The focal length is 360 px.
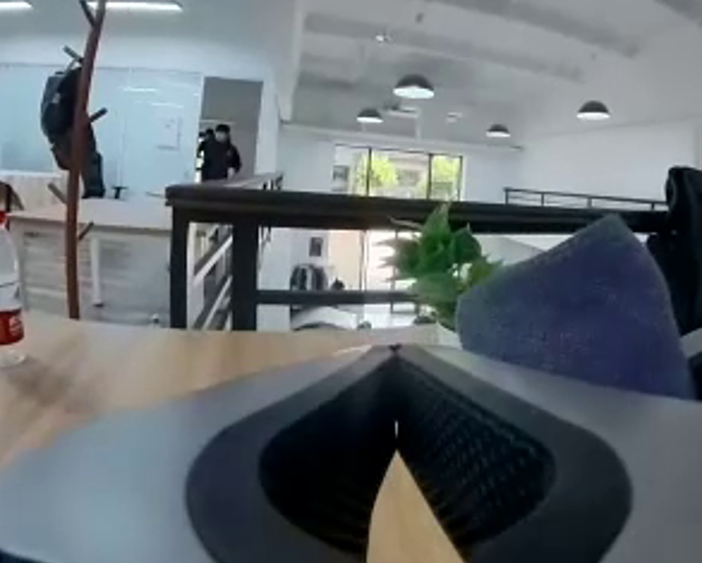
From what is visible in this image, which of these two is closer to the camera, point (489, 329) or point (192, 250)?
point (489, 329)

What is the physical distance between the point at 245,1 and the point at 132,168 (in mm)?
2855

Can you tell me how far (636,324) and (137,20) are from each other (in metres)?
6.066

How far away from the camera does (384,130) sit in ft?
20.603

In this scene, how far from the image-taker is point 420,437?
0.347 feet

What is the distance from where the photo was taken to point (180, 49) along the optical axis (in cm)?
418.6

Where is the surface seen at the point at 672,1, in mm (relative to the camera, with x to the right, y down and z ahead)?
(4115, -3281, 2590)

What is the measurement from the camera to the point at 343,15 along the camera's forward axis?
440.9 centimetres

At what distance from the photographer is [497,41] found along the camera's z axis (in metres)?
4.701

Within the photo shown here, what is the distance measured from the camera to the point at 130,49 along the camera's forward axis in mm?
4051

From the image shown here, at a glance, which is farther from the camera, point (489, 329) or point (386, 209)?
point (386, 209)

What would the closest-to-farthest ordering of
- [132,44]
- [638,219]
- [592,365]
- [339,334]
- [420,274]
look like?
[592,365] < [420,274] < [339,334] < [638,219] < [132,44]

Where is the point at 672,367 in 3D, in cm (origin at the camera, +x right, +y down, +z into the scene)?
(9.1, 3.2, 8.6)

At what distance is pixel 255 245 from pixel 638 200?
21.162ft

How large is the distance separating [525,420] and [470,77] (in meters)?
6.949

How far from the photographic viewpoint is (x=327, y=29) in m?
4.633

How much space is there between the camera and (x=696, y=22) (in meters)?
2.802

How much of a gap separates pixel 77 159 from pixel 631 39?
23.023ft

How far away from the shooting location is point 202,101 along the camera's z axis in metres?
4.595

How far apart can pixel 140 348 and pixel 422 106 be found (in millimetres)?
6527

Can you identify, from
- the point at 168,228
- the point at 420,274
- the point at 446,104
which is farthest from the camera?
the point at 446,104

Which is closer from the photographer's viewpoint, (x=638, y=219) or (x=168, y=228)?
(x=638, y=219)

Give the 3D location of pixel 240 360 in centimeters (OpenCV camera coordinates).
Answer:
(-18.0, 13.4, 61.4)
